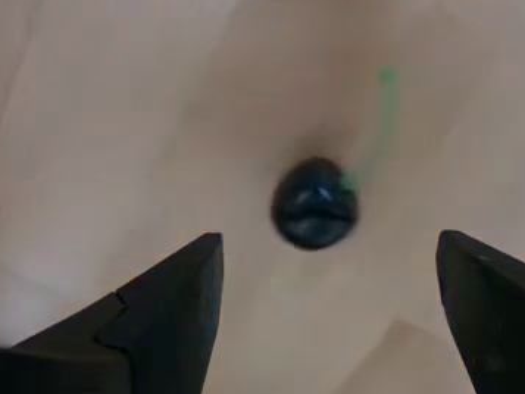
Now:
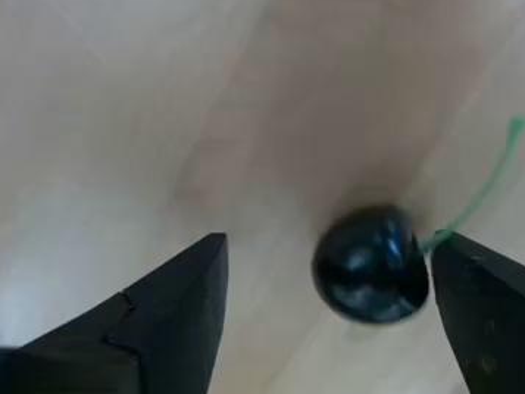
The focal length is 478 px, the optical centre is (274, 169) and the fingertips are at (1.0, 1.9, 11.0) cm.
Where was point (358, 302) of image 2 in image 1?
[305, 231]
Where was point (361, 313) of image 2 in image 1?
[303, 240]
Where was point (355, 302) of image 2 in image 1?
[302, 231]
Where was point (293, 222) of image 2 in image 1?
[255, 170]
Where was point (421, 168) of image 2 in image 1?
[351, 130]
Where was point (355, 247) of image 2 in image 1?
[301, 192]
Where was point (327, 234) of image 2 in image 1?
[280, 179]
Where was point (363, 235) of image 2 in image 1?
[307, 184]
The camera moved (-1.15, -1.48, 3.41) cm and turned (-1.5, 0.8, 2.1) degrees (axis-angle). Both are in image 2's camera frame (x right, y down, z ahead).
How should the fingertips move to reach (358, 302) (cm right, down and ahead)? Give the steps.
Same point in image 1: (305, 231)
Lens distortion: small
Corrected for the turn = (305, 231) rotated by (1.5, -0.8, -2.1) degrees = (300, 217)
Disparity in y = 217 - 302 = -85 px
Pixels from centre = 217 - 169 = 48 px
Depth = (focal length * move down - pixels from centre * move ahead) / disparity = (478 * (-1.48) - 48 * 3.41) / (-85) = (-707.44 - 163.68) / (-85) = -871.12 / (-85) = 10.2 cm
Right of the camera = (x - centre x) * depth / focal length = (358 - 274) * 10.2 / 478 = 1.8 cm
Down from the camera = (y - centre y) * depth / focal length = (302 - 169) * 10.2 / 478 = 2.8 cm
From the fingertips = (right, down, depth) - fingertips = (1.8, 2.8, 10.2) - (1.0, 1.9, 11.0) = (0.8, 0.9, -0.8) cm
Between the fingers? yes
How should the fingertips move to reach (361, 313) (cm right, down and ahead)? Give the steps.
Same point in image 1: (303, 240)
Lens distortion: small
Corrected for the turn = (303, 240) rotated by (1.5, -0.8, -2.1) degrees = (299, 226)
Disparity in y = 226 - 313 = -87 px
Pixels from centre = 226 - 169 = 57 px
Depth = (focal length * move down - pixels from centre * move ahead) / disparity = (478 * (-1.48) - 57 * 3.41) / (-87) = (-707.44 - 194.37) / (-87) = -901.81 / (-87) = 10.4 cm
Right of the camera = (x - centre x) * depth / focal length = (361 - 274) * 10.4 / 478 = 1.9 cm
Down from the camera = (y - centre y) * depth / focal length = (313 - 169) * 10.4 / 478 = 3.1 cm
From the fingertips = (right, down, depth) - fingertips = (1.9, 3.1, 10.4) - (1.0, 1.9, 11.0) = (0.9, 1.2, -0.6) cm
Between the fingers? yes
